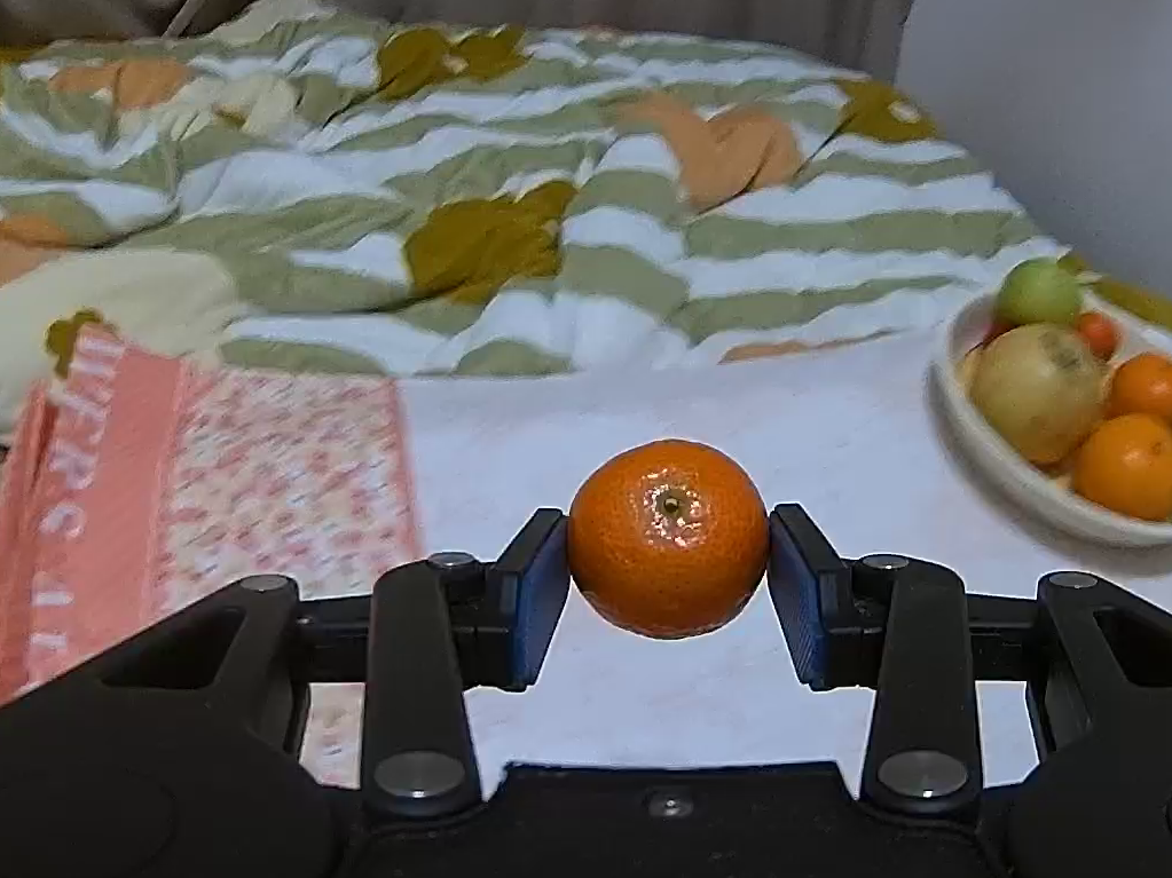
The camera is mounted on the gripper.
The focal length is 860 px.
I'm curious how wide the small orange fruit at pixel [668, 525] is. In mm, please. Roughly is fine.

33

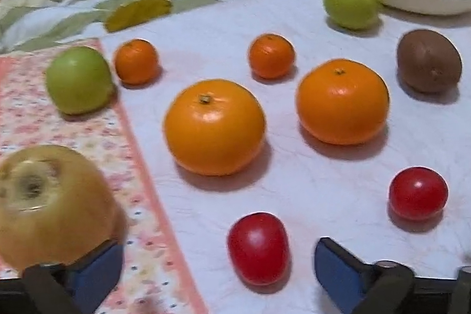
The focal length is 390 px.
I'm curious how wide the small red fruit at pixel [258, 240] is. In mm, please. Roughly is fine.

28

